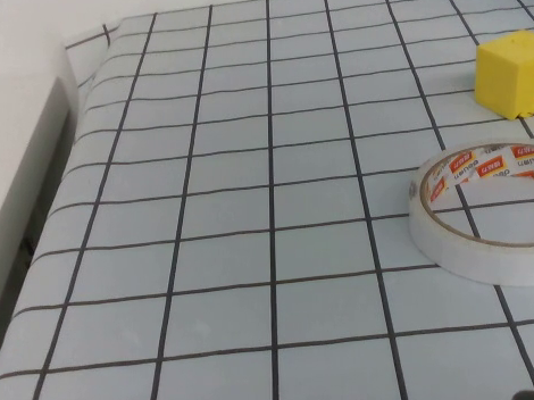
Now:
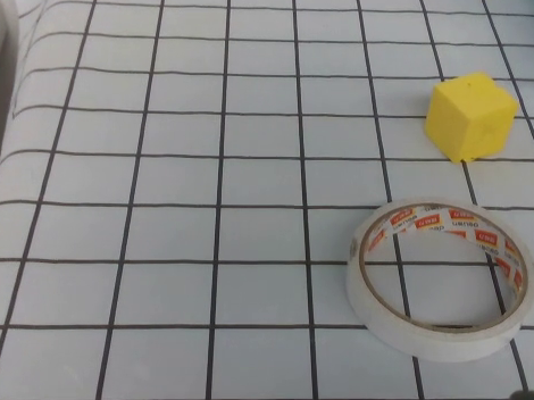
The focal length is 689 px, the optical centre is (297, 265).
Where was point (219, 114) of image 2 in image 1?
[266, 115]
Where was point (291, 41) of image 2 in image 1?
[331, 54]
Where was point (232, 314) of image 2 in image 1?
[292, 269]
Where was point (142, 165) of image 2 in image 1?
[194, 163]
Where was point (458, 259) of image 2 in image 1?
[529, 196]
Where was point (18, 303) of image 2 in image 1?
[77, 285]
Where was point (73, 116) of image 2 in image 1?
[127, 135]
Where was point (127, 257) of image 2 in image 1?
[183, 236]
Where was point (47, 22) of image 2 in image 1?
[102, 73]
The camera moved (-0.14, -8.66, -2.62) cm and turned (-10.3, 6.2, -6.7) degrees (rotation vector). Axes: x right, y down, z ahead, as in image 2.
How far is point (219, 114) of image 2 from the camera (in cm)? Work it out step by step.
Same point in image 1: (266, 115)
Lens distortion: small
With the camera's turn undone = (266, 115) rotated by (10.3, -6.2, 6.7) degrees = (213, -31)
Shift in y = -31 - 114 = -145 px
Pixels from centre = -31 - 265 = -296 px
Depth = (focal length * move down - pixels from centre * move ahead) / shift = (689 * (-8.66) - (-296) * (-2.62)) / (-145) = (-5966.74 - 775.52) / (-145) = -6742.26 / (-145) = 46.5 cm
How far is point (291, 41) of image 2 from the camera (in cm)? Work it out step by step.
Same point in image 1: (331, 54)
Lens distortion: small
With the camera's turn undone = (331, 54) rotated by (10.3, -6.2, 6.7) degrees = (290, -89)
Shift in y = -89 - 41 = -130 px
Pixels from centre = -89 - 265 = -354 px
Depth = (focal length * move down - pixels from centre * move ahead) / shift = (689 * (-8.66) - (-354) * (-2.62)) / (-130) = (-5966.74 - 927.48) / (-130) = -6894.22 / (-130) = 53.0 cm
